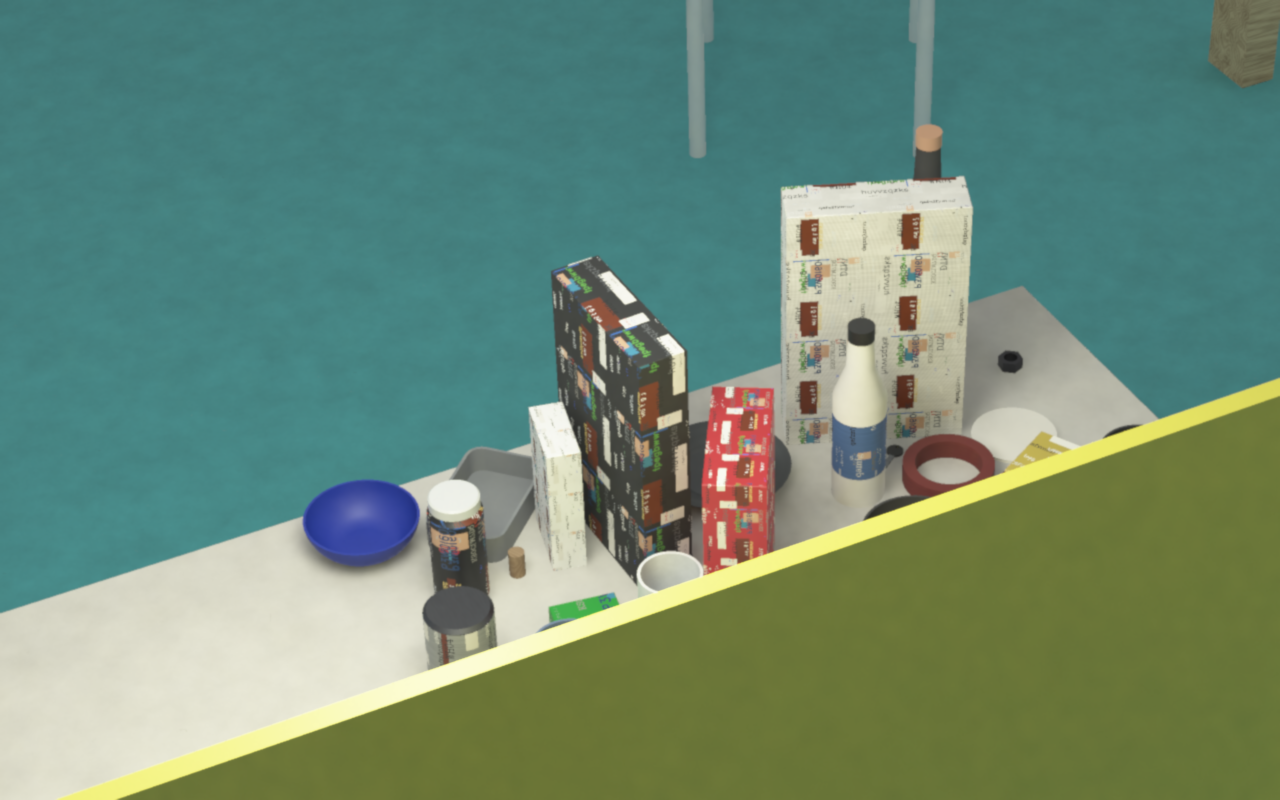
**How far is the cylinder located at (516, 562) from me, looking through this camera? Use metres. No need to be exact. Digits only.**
3.2

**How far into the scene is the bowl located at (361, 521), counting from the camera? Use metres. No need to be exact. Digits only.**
3.2

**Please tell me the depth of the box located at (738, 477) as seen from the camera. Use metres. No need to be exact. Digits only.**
2.9

